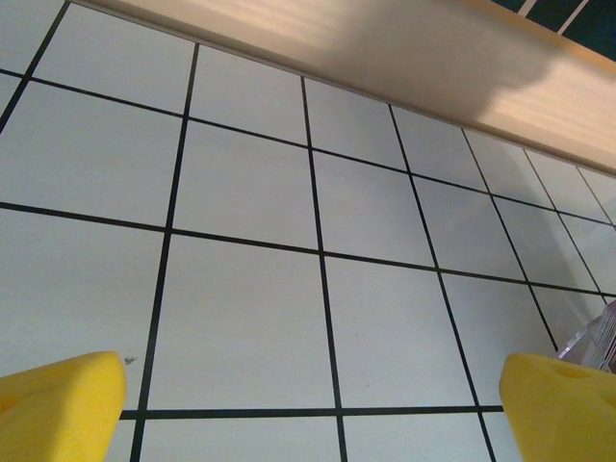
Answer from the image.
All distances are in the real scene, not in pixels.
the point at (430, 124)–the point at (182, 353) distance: 35 centimeters
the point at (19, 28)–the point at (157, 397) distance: 27 centimeters
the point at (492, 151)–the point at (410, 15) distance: 18 centimeters
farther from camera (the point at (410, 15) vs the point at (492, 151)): the point at (492, 151)
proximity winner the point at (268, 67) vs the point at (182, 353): the point at (182, 353)
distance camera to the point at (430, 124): 41 centimeters
